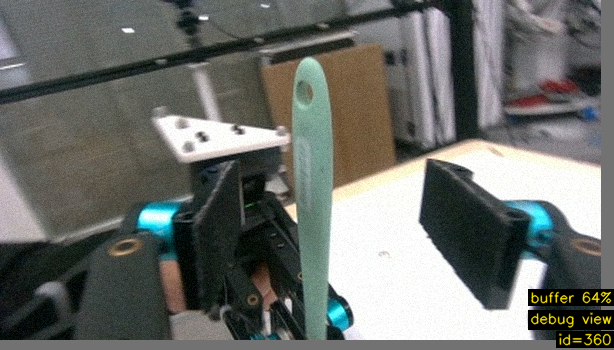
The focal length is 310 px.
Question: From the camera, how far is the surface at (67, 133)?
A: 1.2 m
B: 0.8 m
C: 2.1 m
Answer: C

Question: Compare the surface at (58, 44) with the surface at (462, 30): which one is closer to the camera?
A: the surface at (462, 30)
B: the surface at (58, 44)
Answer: A

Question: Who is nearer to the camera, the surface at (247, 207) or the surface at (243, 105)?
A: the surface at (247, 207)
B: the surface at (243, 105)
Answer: A

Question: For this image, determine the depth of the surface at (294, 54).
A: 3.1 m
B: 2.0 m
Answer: B

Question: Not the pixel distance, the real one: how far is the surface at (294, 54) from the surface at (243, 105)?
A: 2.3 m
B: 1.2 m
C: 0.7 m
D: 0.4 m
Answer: C

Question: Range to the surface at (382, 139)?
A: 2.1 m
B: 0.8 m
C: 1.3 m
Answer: A

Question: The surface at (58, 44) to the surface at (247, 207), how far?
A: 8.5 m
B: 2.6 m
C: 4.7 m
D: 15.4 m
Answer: B

